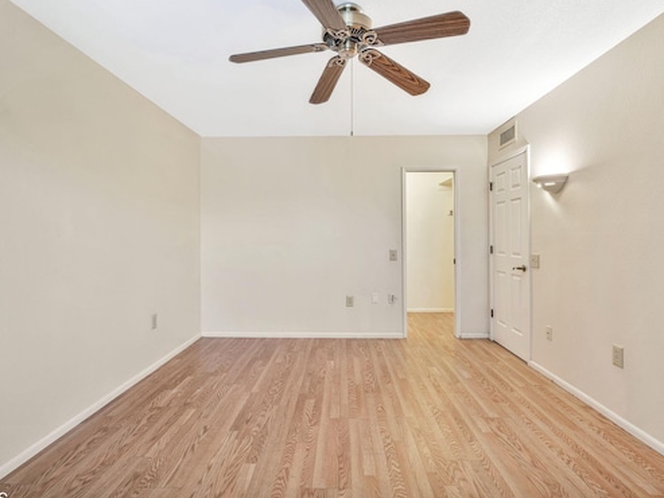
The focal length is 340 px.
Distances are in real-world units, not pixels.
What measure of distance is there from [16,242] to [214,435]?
59.5 inches

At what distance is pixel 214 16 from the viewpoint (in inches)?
72.6

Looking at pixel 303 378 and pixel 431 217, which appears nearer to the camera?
pixel 303 378

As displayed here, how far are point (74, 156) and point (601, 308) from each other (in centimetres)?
357

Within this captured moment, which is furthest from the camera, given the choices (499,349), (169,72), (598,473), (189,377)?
(499,349)

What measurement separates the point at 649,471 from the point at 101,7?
3682mm

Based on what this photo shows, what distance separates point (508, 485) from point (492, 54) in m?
2.47

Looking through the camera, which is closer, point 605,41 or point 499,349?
point 605,41

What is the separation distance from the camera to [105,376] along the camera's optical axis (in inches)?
99.5

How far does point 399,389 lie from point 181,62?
113 inches

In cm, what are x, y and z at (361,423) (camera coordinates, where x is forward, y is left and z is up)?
(220, -19, -110)

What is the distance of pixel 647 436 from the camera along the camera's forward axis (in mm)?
1901

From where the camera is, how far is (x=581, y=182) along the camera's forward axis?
240 centimetres

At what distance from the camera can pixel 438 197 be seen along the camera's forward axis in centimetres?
559

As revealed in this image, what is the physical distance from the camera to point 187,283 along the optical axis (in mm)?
3849

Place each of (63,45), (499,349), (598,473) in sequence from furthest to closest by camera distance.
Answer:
(499,349) → (63,45) → (598,473)

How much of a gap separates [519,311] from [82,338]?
3.62m

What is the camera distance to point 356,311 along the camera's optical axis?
4.10m

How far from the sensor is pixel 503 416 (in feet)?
7.40

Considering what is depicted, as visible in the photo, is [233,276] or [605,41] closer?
[605,41]

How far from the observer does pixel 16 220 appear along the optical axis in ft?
5.99

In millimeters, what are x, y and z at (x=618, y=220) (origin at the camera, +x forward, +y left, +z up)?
(2075, -1803, 184)

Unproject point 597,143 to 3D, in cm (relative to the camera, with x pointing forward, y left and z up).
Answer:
(223, -180, 72)
